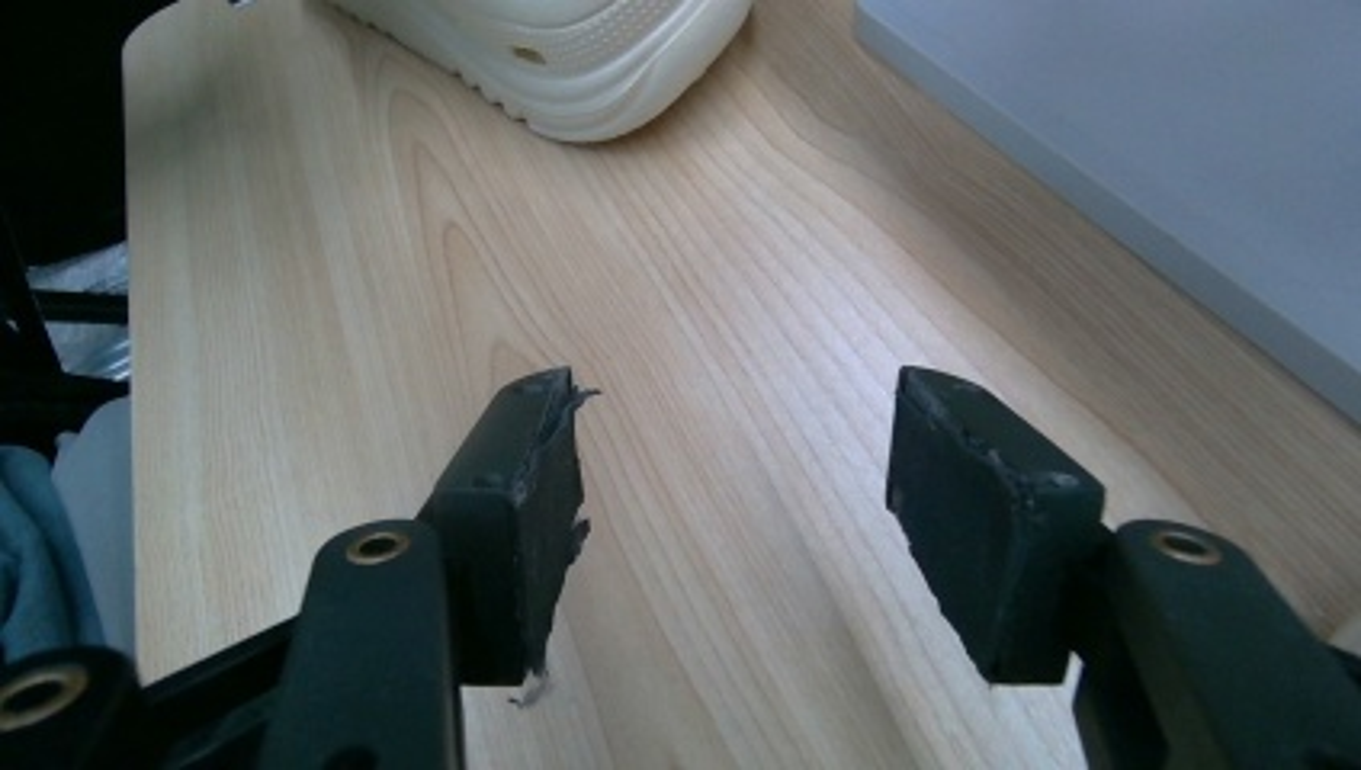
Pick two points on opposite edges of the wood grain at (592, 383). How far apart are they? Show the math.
True size ~ 34.4 cm
Edge pixels: (136, 383), (1295, 383)
Size in the image = 1295 - 136 = 1159 px
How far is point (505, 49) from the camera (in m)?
0.24
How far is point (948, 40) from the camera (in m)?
0.22
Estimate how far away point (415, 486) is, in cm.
19.8
